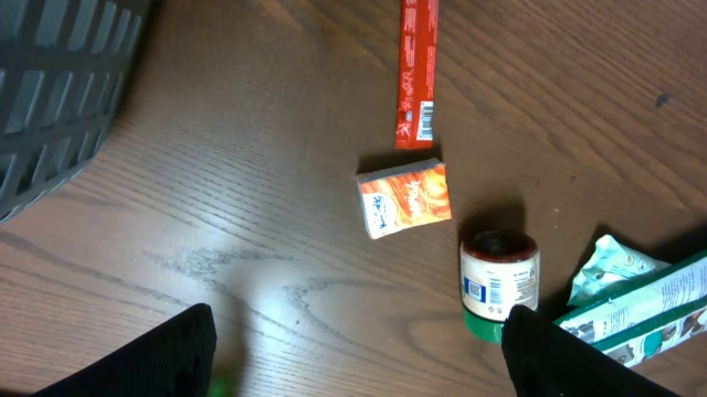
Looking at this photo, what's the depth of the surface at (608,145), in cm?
34.9 cm
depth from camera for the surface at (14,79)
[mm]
133 mm
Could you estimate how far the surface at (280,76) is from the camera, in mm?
283 mm
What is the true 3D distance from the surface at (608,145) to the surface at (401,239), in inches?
8.8 in
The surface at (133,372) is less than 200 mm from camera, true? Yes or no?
yes
